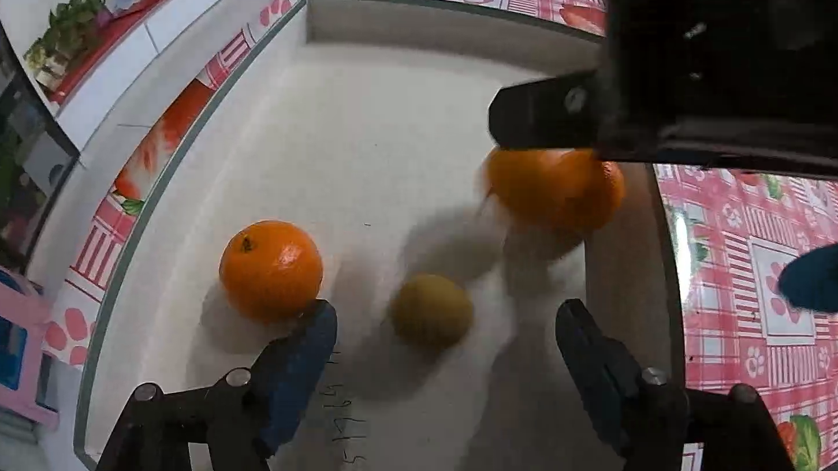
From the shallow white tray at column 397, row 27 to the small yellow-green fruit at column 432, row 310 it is 187 millimeters.
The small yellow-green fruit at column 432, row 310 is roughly 29 millimeters across.
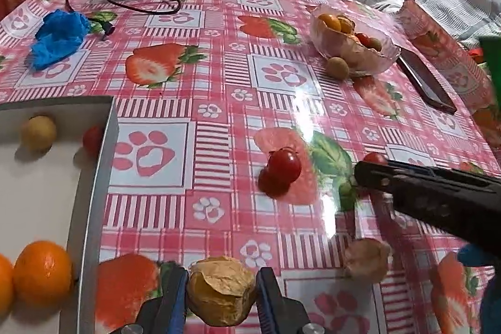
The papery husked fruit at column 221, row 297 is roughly 26 millimeters across.
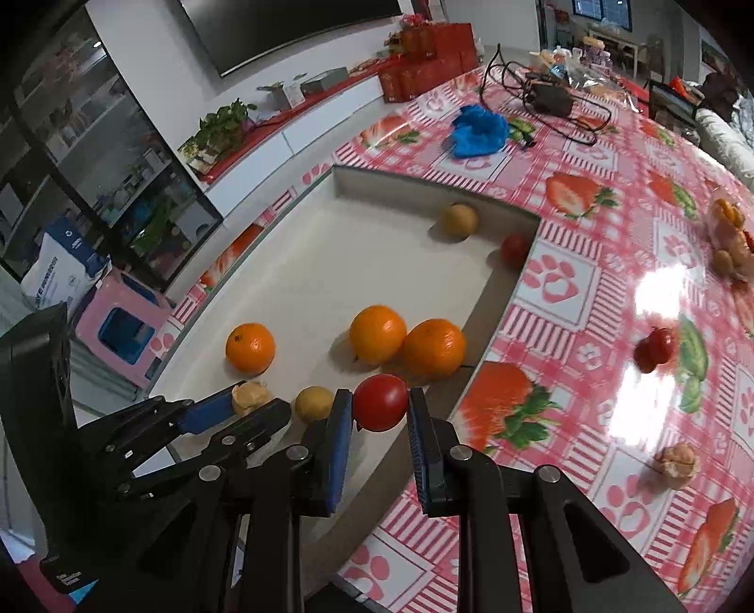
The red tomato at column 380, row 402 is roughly 22 millimeters across.
